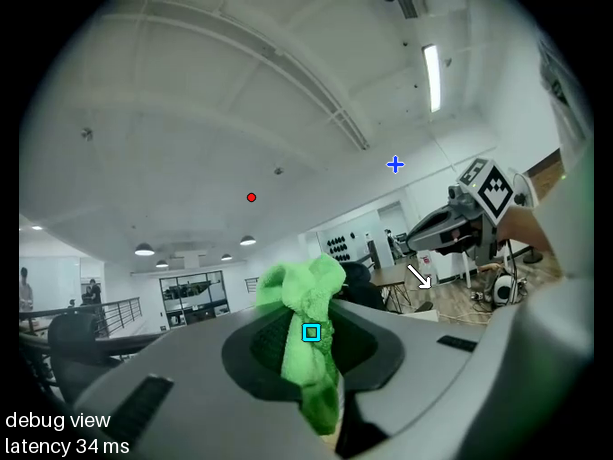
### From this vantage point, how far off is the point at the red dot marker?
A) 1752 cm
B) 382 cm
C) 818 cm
B)

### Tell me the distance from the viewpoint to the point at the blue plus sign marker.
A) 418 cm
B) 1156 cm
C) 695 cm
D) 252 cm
D)

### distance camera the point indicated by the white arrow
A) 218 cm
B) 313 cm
A)

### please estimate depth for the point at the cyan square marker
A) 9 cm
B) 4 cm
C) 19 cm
A)

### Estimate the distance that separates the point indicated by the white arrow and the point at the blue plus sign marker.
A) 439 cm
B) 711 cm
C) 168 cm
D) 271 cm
D)

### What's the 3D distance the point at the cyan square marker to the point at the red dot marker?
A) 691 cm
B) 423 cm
B)

